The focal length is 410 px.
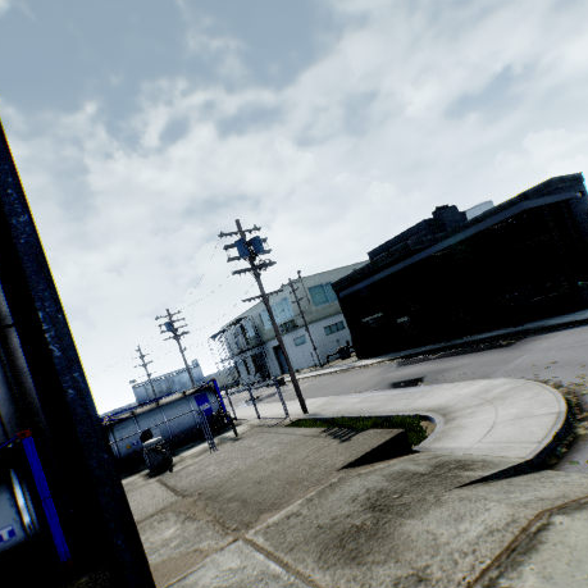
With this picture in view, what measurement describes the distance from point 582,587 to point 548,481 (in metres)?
2.99

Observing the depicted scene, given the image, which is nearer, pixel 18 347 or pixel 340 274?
pixel 18 347

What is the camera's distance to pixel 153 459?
1870 cm

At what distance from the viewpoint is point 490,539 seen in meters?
4.33

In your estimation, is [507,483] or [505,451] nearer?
[507,483]

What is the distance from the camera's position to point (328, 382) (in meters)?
29.7

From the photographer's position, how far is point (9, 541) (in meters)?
8.42

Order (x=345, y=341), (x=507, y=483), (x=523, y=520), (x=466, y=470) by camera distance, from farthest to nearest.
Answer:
(x=345, y=341), (x=466, y=470), (x=507, y=483), (x=523, y=520)

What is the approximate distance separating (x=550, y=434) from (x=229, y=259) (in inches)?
589

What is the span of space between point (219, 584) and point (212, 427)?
20114 millimetres

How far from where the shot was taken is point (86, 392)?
12.8 feet

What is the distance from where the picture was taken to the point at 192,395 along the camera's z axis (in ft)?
81.7

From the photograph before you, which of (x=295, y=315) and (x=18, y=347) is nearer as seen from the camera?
(x=18, y=347)

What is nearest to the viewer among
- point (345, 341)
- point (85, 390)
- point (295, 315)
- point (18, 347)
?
point (85, 390)

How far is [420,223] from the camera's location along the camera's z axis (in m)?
30.6

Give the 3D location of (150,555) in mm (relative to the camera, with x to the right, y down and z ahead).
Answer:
(-2680, 4917, 7544)

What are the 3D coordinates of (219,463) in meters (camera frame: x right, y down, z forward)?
(-2.39, 5.52, 13.14)

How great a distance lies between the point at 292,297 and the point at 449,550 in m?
42.0

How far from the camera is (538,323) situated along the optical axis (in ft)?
66.8

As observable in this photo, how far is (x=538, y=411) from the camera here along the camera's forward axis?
8.80m

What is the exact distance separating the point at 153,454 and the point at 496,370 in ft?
49.9

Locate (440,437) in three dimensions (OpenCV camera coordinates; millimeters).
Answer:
(3503, 3444, 9500)

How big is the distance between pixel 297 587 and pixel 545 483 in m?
3.86
